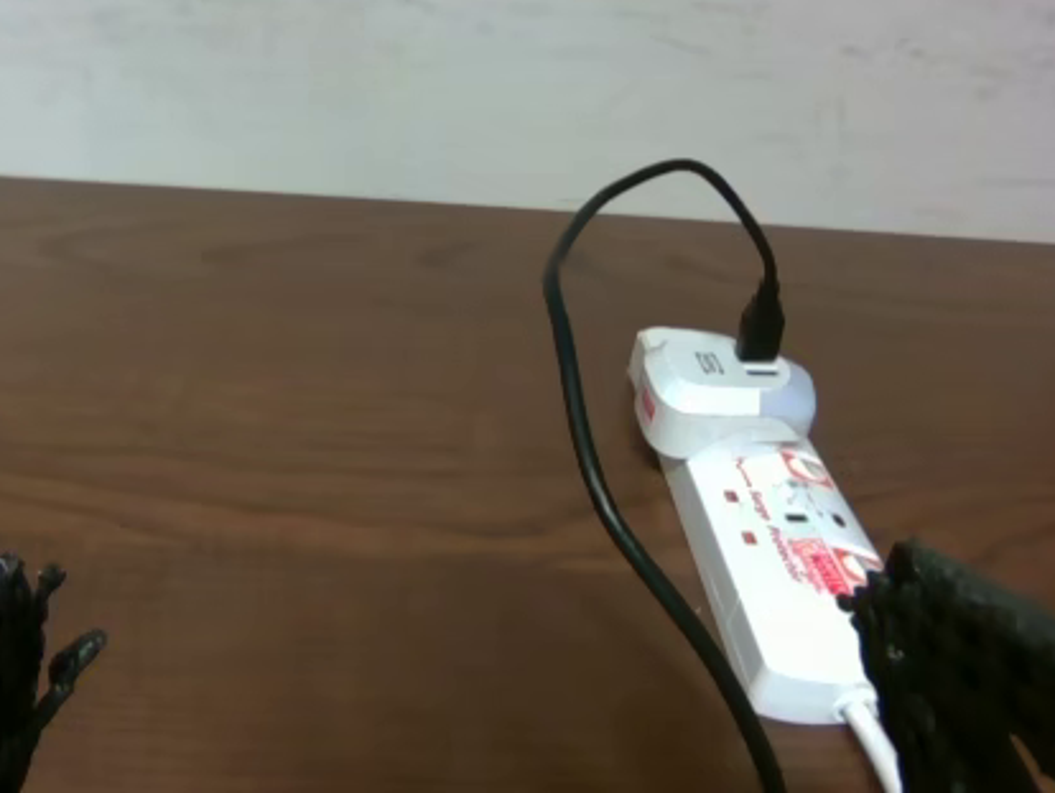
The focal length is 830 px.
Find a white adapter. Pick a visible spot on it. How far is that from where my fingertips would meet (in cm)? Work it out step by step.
Where the fingertips would meet: pixel (436, 634), depth ≈ 9.5 cm
White adapter: pixel (783, 549), depth ≈ 30.9 cm
Ahead = object depth - fingertip depth = 30.9 - 9.5 = 21.4 cm
Right of the fingertips ≈ 13.0 cm
Down from the fingertips ≈ 4.7 cm
Total distance = sqrt(ahead^2 + right^2 + down^2) = sqrt(21.4^2 + 13.0^2 + 4.7^2) = 25.5 cm
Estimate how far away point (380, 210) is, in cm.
61.2
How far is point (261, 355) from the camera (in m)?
0.440
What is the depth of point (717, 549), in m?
0.315
